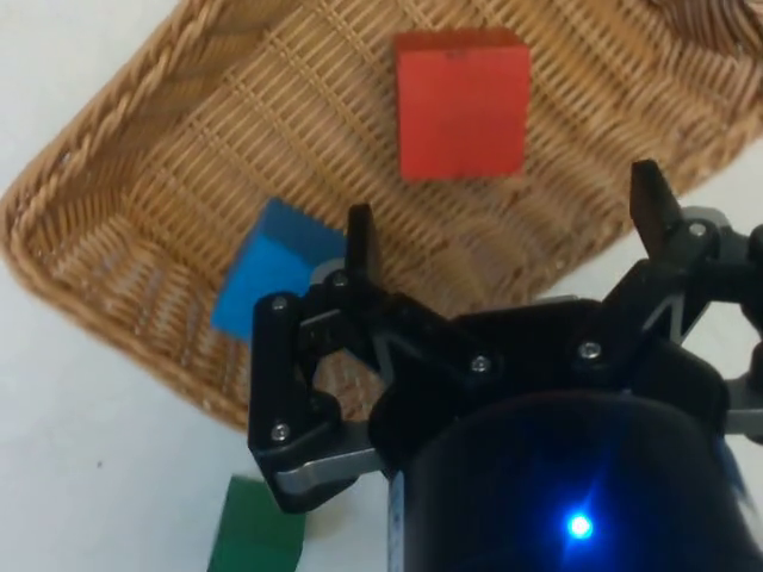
Tell me if the red block located at (461, 104) is wider than 27mm.

Yes

The red block located at (461, 104) or the woven wicker basket, which one's closer?

The red block

